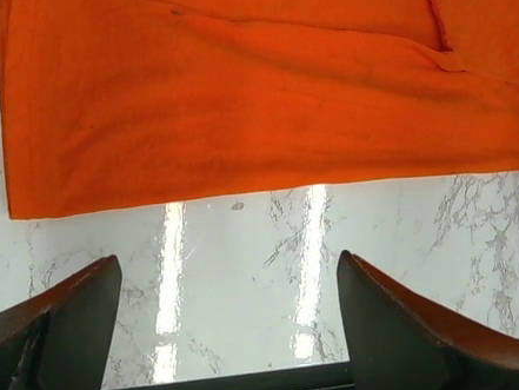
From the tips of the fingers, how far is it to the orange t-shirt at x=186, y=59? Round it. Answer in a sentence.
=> The orange t-shirt lies roughly 22 cm from the fingertips.
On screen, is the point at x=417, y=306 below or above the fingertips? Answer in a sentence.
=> The point at x=417, y=306 appears below the fingertips in the photo.
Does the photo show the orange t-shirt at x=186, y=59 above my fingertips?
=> Yes.
